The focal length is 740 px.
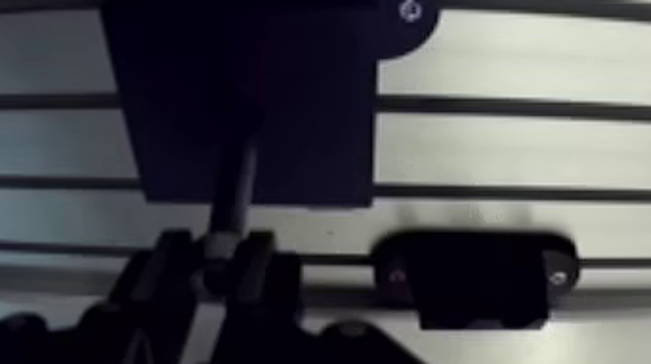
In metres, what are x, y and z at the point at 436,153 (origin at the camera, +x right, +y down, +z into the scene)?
(0.047, -0.012, 0.309)

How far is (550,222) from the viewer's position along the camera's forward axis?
337 mm

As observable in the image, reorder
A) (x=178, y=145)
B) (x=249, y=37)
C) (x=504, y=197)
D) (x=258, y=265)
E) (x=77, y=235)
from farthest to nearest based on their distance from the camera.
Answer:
(x=77, y=235)
(x=504, y=197)
(x=178, y=145)
(x=249, y=37)
(x=258, y=265)

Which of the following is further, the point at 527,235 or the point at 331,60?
the point at 527,235

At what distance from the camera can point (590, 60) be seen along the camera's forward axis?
0.883ft

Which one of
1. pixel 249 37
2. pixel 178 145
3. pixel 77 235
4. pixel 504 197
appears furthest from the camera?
pixel 77 235

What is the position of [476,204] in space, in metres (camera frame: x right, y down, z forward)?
(0.069, 0.010, 0.331)

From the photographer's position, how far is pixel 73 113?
0.991 feet

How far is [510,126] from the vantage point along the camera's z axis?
11.70 inches

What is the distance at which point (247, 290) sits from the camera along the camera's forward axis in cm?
14.7

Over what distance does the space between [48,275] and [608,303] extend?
308mm

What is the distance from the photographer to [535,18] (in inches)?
10.18

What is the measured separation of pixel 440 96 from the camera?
0.294m

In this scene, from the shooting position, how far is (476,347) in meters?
0.395

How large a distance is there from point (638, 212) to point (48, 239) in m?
0.298

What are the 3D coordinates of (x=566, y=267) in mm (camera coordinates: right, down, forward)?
(118, 42, 346)

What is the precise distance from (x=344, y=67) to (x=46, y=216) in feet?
0.719

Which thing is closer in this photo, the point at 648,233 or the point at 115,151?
the point at 115,151

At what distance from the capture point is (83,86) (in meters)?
0.291

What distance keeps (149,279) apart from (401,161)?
0.178 meters

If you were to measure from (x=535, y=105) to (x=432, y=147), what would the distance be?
47mm

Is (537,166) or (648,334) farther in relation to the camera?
(648,334)

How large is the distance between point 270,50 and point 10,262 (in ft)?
0.856
